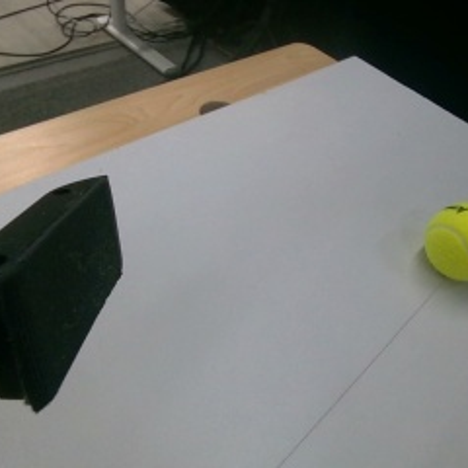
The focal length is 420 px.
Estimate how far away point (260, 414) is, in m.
0.267
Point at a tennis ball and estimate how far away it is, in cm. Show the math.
Position in the image: (459, 223)
Edges: (446, 275), (463, 201)
Apparent span = sqrt((463 - 446)^2 + (275 - 201)^2) = 76 px
Real span: about 6.3 cm
Distance from the camera = focal length * real span / apparent span = 420 * 6.3 / 76 = 34.8 cm
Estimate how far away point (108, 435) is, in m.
0.243
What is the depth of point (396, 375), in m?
0.303
